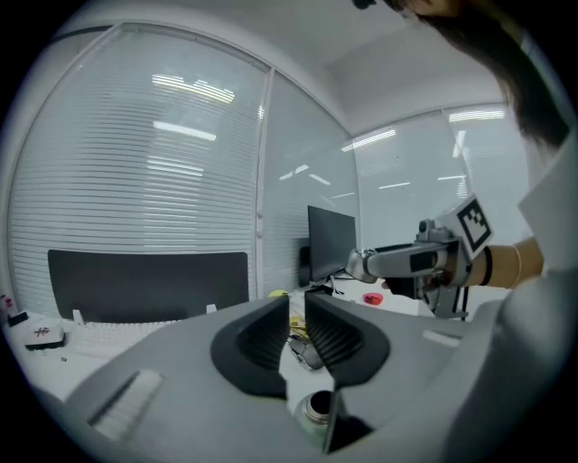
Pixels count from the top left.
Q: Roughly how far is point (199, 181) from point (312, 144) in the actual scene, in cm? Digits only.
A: 87.4
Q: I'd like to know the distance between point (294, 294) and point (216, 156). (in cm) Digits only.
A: 76.7
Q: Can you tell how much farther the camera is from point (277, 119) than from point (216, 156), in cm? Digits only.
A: 23.4
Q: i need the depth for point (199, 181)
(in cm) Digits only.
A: 46.4
